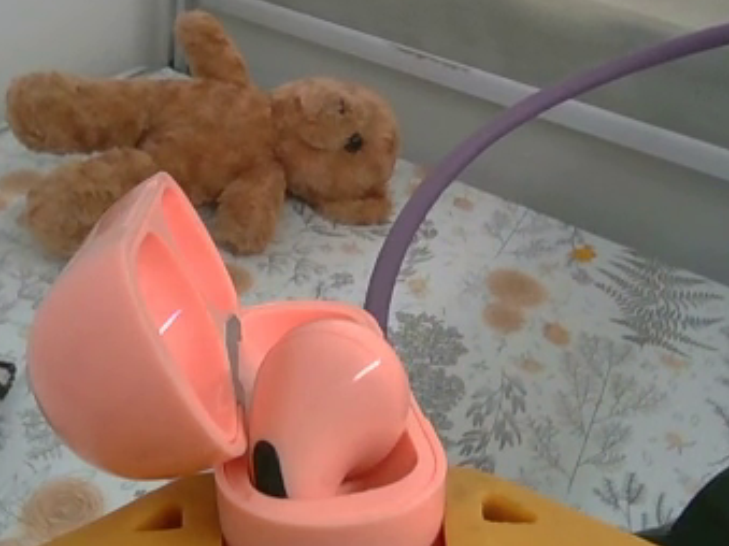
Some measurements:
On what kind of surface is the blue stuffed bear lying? The stuffed bear is brown rather than blue, and it is lying on a surface with a plant pattern.
Figure out the depth difference between the spot at pixel 624,254 and the closer spot at pixel 259,413 0.641 m
What distance separates the spot at pixel 727,368 from the camera? 0.618 m
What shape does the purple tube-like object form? A curved arc
Say the depth of the spot at pixel 682,471. 0.528 m
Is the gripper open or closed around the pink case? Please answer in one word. Closed
distance from camera to the lid at pixel 130,336? 0.067 m
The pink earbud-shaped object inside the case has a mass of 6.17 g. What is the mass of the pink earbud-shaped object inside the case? The mass of the pink earbud-shaped object is 6.17 g.
